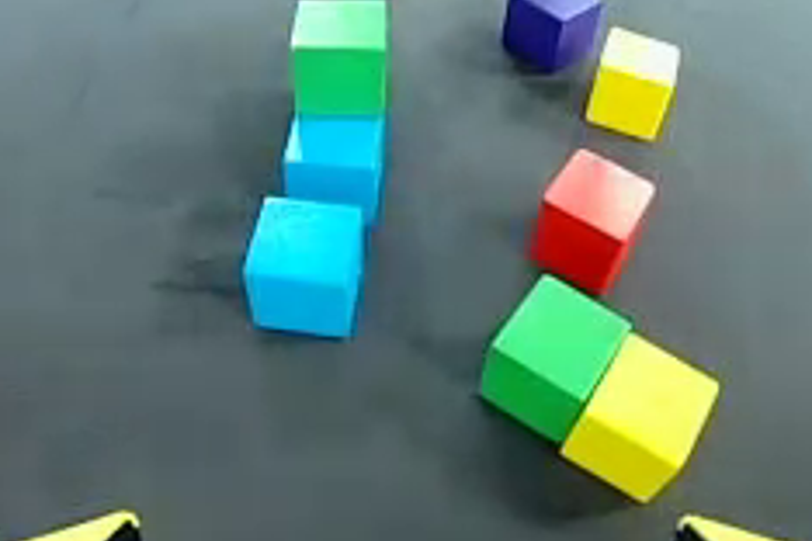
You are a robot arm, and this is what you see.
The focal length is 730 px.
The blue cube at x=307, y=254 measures 32 mm across.
